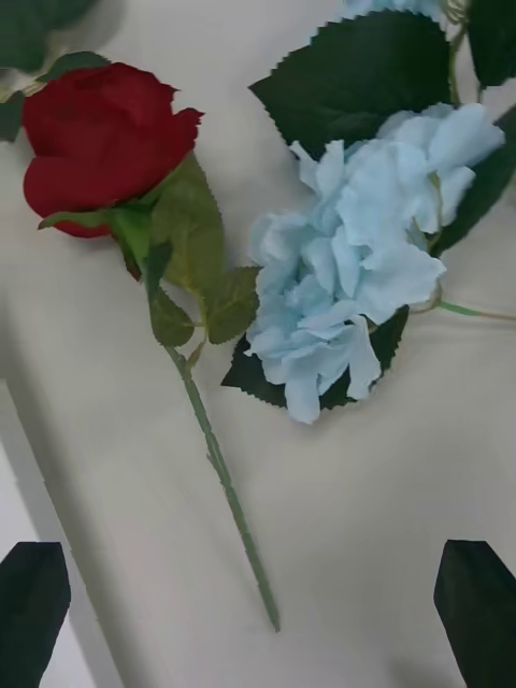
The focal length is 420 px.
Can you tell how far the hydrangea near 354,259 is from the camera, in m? That's 0.187 m.
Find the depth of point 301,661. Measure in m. Around 0.250 m.
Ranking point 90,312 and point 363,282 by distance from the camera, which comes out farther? Point 90,312 is farther.
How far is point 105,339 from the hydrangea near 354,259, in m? I get 0.147 m.
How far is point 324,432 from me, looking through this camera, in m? About 0.263 m from the camera.
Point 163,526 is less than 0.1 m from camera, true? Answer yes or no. No.
